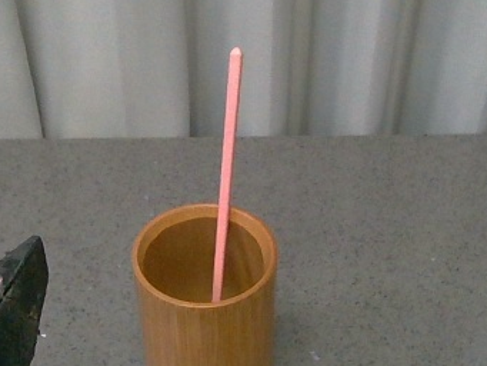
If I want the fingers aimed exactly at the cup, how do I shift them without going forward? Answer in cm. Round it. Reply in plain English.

Translate 2 centimetres to the left and 18 centimetres down.

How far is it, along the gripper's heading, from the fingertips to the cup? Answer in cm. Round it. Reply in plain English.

12 centimetres or so.

